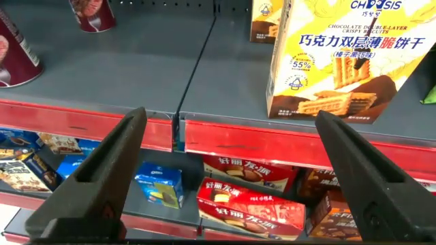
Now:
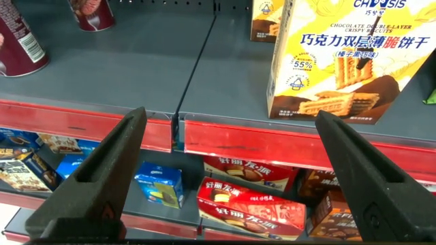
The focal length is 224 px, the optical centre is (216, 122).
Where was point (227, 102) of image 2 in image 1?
[227, 102]
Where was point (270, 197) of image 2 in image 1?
[270, 197]
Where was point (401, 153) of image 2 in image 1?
[399, 152]
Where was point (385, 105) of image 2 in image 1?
[382, 105]
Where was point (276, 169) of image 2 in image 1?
[275, 170]
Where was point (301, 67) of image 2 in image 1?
[300, 67]
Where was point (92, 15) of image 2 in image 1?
[93, 17]
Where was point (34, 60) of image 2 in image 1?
[35, 64]
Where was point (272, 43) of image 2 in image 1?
[271, 44]
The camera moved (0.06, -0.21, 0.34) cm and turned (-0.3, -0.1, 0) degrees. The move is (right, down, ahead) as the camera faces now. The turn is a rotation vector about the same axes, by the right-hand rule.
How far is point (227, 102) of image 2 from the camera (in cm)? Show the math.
Match in image 1: (227, 102)
Lens distortion: small
With the camera's turn undone = (227, 102) rotated by (0.3, 0.1, 0) degrees = (227, 101)
Parallax in y = 101 - 102 = -1 px, too small to triangulate
Depth by eye ≈ 27.8 cm
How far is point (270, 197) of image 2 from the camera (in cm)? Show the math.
Match in image 1: (270, 197)
Lens distortion: small
With the camera's turn undone = (270, 197) rotated by (0.3, 0.1, 0) degrees = (270, 196)
Parallax in y = 196 - 197 = -1 px, too small to triangulate
Depth by eye ≈ 51.1 cm
